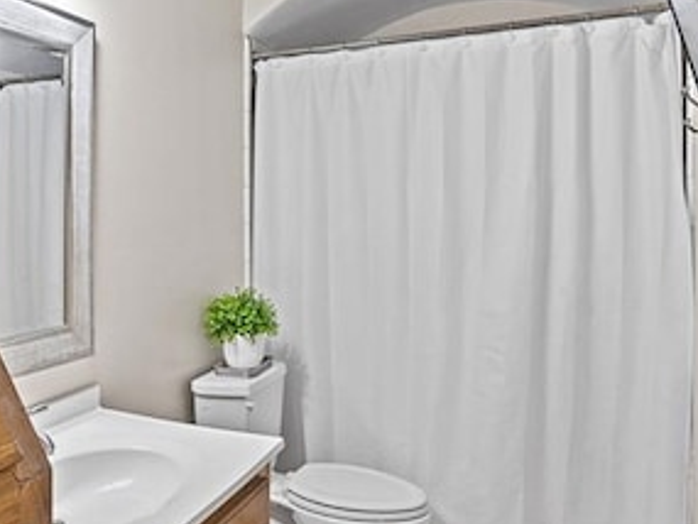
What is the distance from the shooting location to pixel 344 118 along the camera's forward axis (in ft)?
9.02

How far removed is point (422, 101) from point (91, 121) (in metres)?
1.26

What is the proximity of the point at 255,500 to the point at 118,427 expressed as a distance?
0.44m

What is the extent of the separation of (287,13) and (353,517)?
6.16 ft

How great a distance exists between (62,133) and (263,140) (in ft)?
3.77

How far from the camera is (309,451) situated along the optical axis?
282cm

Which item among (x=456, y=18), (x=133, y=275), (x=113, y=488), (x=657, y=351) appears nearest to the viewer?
(x=113, y=488)

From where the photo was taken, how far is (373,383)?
2.74 meters

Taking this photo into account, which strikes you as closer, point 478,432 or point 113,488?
point 113,488

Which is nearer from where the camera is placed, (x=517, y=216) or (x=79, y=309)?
(x=79, y=309)

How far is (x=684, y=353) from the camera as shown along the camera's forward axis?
2444 mm

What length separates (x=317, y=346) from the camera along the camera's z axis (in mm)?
2810

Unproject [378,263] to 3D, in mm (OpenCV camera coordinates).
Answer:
(91, -1, 2730)

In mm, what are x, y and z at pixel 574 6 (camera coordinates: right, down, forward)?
(921, -1086, 3157)

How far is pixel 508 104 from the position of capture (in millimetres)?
2551

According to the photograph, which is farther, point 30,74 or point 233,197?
point 233,197

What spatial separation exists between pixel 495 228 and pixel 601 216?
1.07 feet

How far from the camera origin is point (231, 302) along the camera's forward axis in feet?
8.16

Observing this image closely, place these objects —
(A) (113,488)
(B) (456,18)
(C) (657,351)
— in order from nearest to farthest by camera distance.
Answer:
(A) (113,488), (C) (657,351), (B) (456,18)

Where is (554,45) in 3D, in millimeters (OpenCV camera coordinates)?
(668, -733, 2509)

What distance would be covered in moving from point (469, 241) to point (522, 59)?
64cm

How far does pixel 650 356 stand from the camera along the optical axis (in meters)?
2.48

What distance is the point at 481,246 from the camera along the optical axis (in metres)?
2.60
